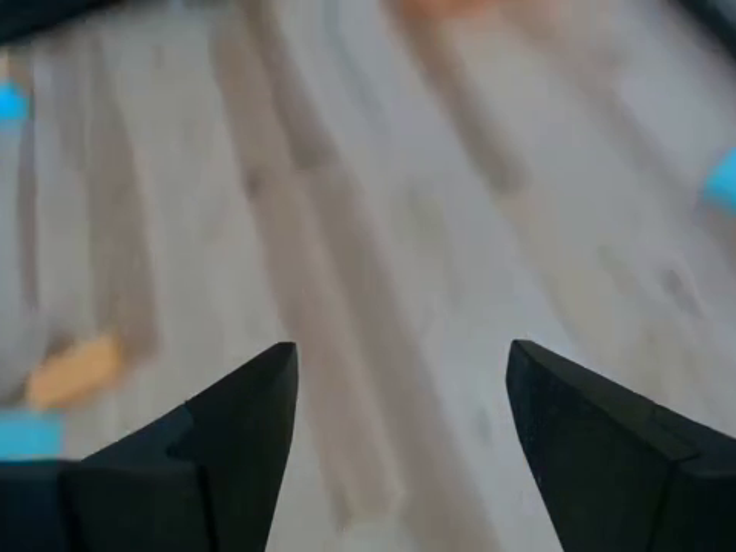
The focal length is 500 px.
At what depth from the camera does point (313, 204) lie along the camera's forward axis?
0.390 meters

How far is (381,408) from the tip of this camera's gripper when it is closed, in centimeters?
21.7

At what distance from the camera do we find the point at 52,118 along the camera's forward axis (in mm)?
466

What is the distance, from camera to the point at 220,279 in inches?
14.54

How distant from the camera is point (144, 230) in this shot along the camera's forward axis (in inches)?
15.62

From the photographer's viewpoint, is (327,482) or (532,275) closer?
(327,482)

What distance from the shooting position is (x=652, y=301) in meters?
0.327

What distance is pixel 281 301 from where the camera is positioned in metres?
0.356

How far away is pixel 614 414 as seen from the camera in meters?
0.071

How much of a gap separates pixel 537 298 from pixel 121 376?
293mm

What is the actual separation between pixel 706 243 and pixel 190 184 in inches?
15.34

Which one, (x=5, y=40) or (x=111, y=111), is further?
(x=5, y=40)

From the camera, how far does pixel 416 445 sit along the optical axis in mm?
304

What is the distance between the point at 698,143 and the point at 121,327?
1.483 feet

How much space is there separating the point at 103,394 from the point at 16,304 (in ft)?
0.383

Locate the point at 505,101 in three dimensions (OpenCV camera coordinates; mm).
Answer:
(114, -144, 414)

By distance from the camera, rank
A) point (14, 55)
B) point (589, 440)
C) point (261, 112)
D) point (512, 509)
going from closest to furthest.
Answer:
point (589, 440)
point (512, 509)
point (261, 112)
point (14, 55)

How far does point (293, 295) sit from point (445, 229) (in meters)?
0.121

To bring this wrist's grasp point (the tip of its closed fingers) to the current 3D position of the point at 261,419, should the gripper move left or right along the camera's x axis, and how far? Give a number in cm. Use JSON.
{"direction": "left", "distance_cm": 2.5}

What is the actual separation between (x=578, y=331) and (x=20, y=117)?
533 millimetres

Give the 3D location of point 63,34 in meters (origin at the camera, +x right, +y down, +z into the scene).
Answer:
(-0.327, -0.259, 0.521)

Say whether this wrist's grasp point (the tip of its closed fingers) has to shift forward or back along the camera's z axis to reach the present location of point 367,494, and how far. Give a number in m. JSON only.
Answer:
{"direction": "forward", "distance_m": 0.185}

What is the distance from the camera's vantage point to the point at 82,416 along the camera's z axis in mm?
334

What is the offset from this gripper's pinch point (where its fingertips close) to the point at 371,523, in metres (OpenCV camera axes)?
(-0.006, 0.125, 0.178)

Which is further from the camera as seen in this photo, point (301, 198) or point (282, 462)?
point (301, 198)

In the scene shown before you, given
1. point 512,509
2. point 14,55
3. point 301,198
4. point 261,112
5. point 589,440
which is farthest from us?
point 14,55

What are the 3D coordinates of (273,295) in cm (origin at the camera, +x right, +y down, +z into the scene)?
(-6.9, 1.4, 35.9)
